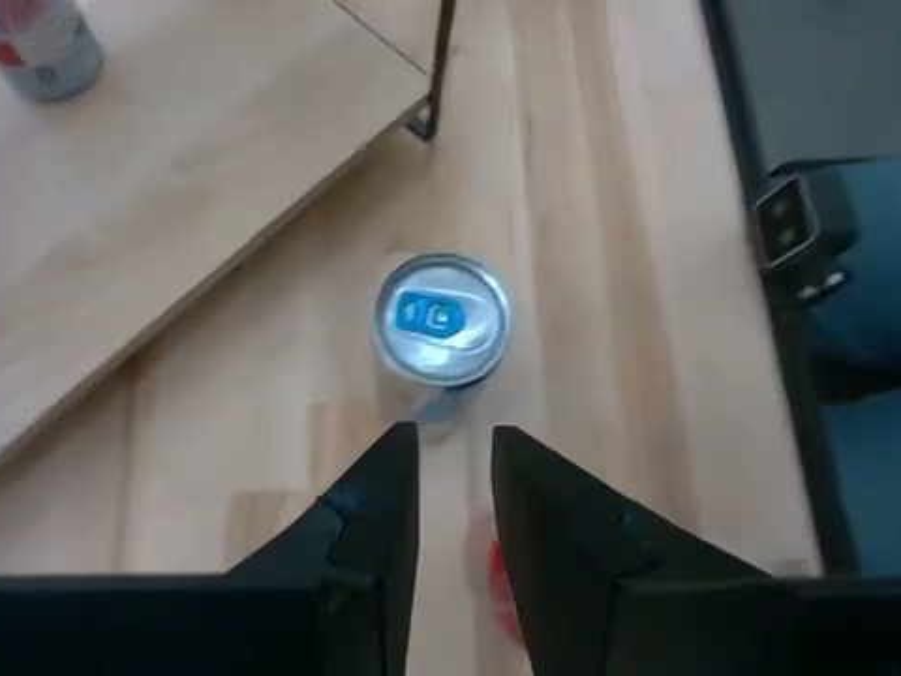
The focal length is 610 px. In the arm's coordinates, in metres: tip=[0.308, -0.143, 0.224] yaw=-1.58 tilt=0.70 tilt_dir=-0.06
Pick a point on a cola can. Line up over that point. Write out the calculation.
Cola can: pixel (30, 34)
Spot straight below the gripper: (403, 526)
Gap right in the picture ≈ -0.195 m
Gap up in the picture ≈ 0.234 m
Picture right, in the arm's axes = (cos(yaw), sin(yaw)) = (cos(-1.58), sin(-1.58)) = (-0.009, -1.000)
Picture up, in the arm's axes = (-sin(yaw), cos(yaw)) = (1.000, -0.009)
Move = gap right * picture right + gap up * picture up = -0.195 * (-0.009, -1.000) + 0.234 * (1.000, -0.009) = (0.236, 0.193) m
New position = tip + move = (0.308, -0.143) + (0.236, 0.193) = (0.544, 0.050) m
Distance to move = sqrt(0.236^2 + 0.193^2) = 0.305 m
Lined up to begin with (within 0.02 m)? 0.305 >= 0.02, so no
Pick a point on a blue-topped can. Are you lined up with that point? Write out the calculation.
Blue-topped can: pixel (443, 316)
Spot straight below the gripper: (403, 526)
Gap right in the picture ≈ 0.008 m
Gap up in the picture ≈ 0.066 m
Picture right, in the arm's axes = (cos(yaw), sin(yaw)) = (cos(-1.58), sin(-1.58)) = (-0.009, -1.000)
Picture up, in the arm's axes = (-sin(yaw), cos(yaw)) = (1.000, -0.009)
Move = gap right * picture right + gap up * picture up = 0.008 * (-0.009, -1.000) + 0.066 * (1.000, -0.009) = (0.066, -0.009) m
New position = tip + move = (0.308, -0.143) + (0.066, -0.009) = (0.374, -0.152) m
Distance to move = sqrt(0.066^2 + (-0.009)^2) = 0.067 m
Lined up (within 0.02 m)? 0.067 >= 0.02, so no
